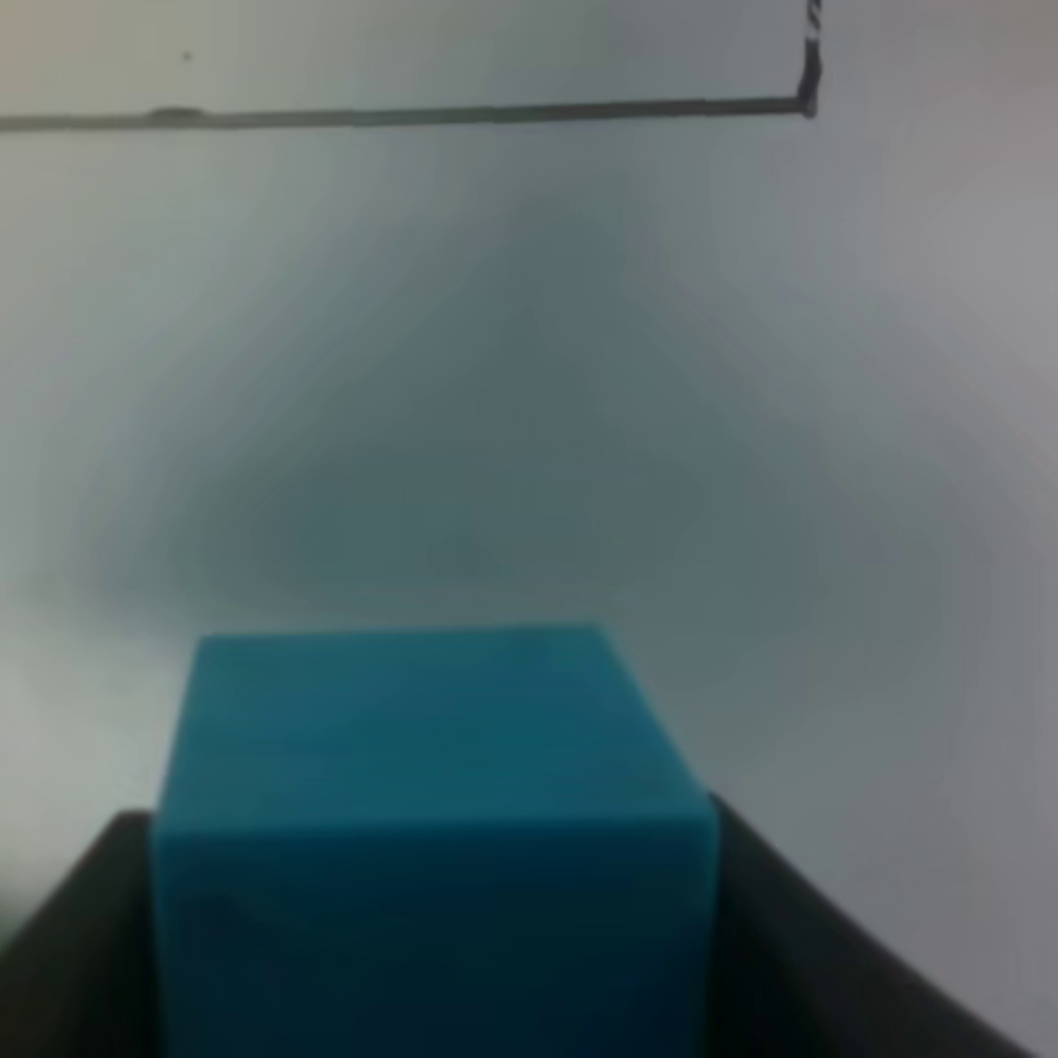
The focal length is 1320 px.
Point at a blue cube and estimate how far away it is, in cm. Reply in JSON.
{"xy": [437, 843], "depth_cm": 9.5}
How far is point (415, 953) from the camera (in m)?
0.096
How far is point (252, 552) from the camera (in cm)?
20.1
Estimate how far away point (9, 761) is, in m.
0.208
